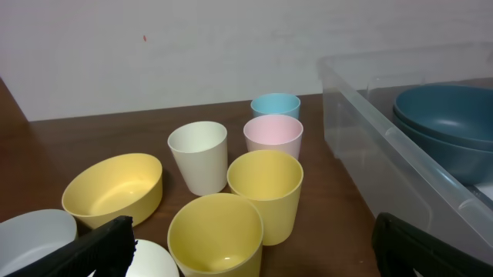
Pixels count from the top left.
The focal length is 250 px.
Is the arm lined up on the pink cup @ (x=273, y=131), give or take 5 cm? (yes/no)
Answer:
no
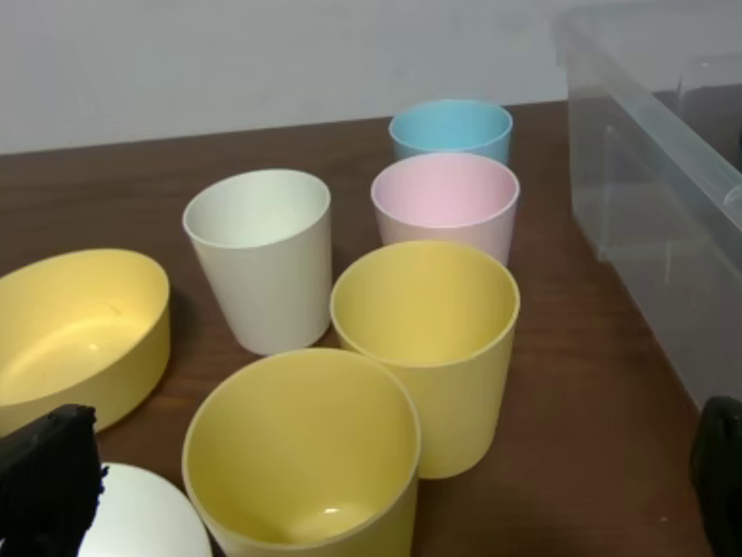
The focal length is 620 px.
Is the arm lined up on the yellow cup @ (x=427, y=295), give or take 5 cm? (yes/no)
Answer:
no
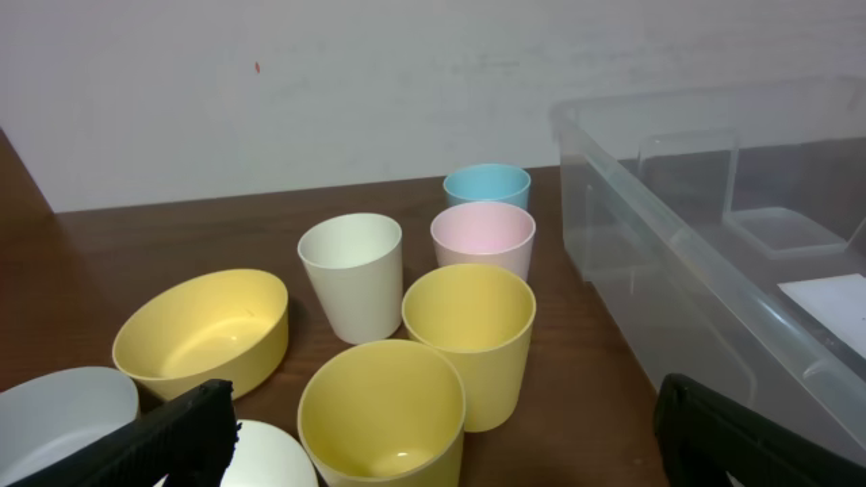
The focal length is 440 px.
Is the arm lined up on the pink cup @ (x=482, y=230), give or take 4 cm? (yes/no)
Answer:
no
